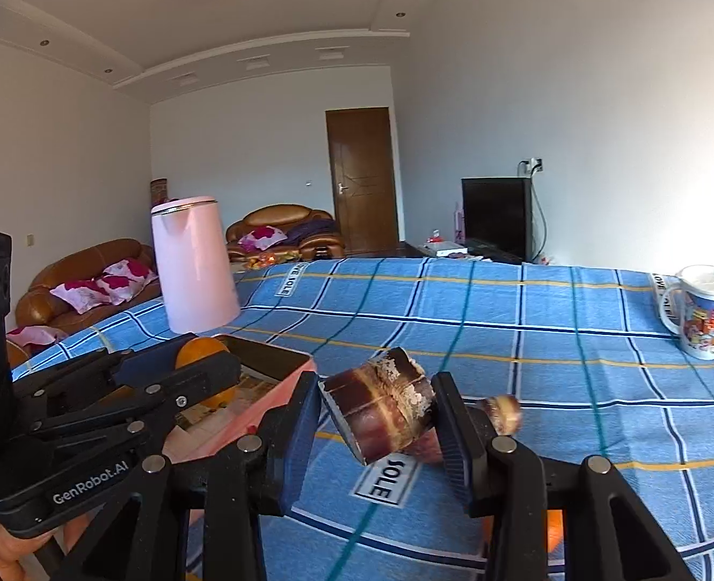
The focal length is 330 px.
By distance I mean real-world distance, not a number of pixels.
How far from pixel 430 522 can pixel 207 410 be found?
236mm

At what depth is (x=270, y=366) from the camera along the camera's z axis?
335 millimetres

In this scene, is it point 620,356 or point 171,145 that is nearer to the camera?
point 620,356

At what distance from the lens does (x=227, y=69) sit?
3265 millimetres

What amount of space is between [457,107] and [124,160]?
3.776 meters

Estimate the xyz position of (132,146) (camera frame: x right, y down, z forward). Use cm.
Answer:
(-292.8, -186.0, 325.1)

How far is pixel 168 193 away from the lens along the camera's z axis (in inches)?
153.62

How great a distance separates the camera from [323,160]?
164.63 inches

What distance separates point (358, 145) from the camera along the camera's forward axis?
4218 mm

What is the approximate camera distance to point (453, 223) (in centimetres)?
284.2

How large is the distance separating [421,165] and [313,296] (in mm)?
3309

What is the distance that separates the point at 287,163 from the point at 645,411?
446.5 cm

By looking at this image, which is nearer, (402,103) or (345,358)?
(345,358)

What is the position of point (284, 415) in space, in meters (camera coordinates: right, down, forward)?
(-0.022, 0.037, 0.091)

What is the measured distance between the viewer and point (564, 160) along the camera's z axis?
127.3 cm

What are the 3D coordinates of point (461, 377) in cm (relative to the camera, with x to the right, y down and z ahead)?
(10.5, 8.7, 31.1)

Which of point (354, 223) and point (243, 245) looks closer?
point (243, 245)

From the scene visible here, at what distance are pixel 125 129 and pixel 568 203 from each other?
4620 mm

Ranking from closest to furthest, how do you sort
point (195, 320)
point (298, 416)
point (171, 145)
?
point (298, 416) < point (195, 320) < point (171, 145)

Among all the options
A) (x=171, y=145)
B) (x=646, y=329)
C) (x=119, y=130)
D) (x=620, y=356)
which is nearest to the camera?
(x=620, y=356)

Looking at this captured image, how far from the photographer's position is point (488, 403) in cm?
22.0

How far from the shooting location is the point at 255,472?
0.233 feet

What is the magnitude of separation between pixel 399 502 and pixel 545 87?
6.021 ft
